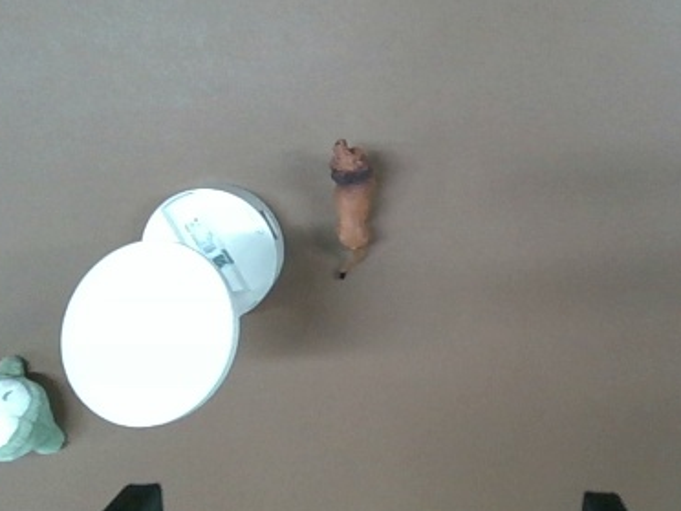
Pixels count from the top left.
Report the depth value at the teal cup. Teal cup not found
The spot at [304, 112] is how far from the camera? 62.8 cm
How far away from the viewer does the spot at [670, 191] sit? 61.1 cm
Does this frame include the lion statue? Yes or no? Yes
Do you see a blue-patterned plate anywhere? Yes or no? No
